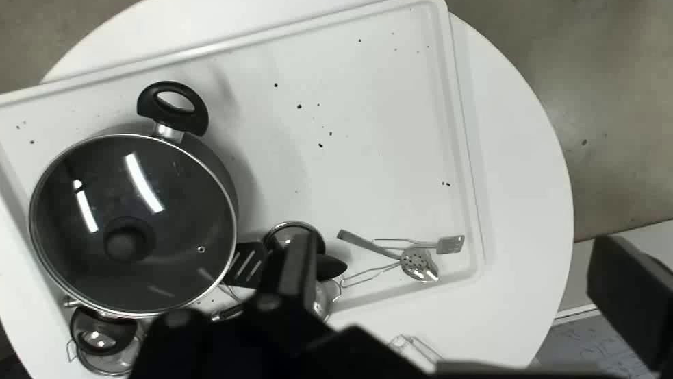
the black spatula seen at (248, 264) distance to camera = 29 inches.
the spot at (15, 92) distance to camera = 26 inches.
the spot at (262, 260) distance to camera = 29 inches.
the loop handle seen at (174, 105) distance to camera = 25 inches.
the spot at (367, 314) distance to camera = 32 inches.
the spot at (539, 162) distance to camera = 30 inches.
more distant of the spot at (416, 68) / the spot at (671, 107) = The spot at (671, 107).
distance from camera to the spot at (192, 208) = 28 inches.
